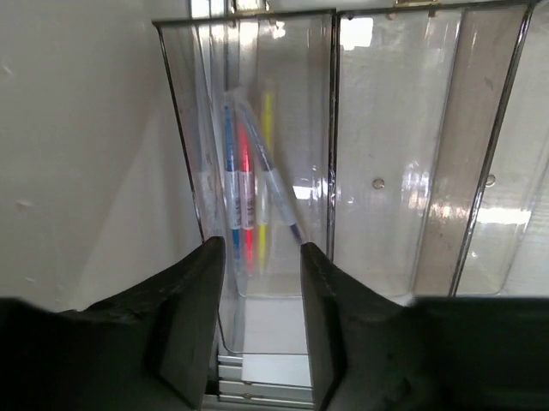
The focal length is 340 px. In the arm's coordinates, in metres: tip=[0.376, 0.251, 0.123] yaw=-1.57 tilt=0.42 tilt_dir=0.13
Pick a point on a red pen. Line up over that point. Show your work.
Red pen: pixel (246, 171)
Where the gripper would land: (275, 166)
Error right in the picture ≈ -0.020 m
Error up in the picture ≈ -0.003 m
Picture right, in the arm's axes = (cos(yaw), sin(yaw)) = (cos(-1.57), sin(-1.57)) = (0.001, -1.000)
Picture up, in the arm's axes = (-sin(yaw), cos(yaw)) = (1.000, 0.001)
Move = error right × picture right + error up × picture up = -0.020 × (0.001, -1.000) + (-0.003) × (1.000, 0.001) = (-0.003, 0.020) m
Target = tip + move = (0.376, 0.251) + (-0.003, 0.020) = (0.373, 0.271) m
Length of the move = √((-0.003)² + 0.020²) = 0.02022 m
Lined up to begin with (within 0.02 m)? 0.02022 ≥ 0.02, so no
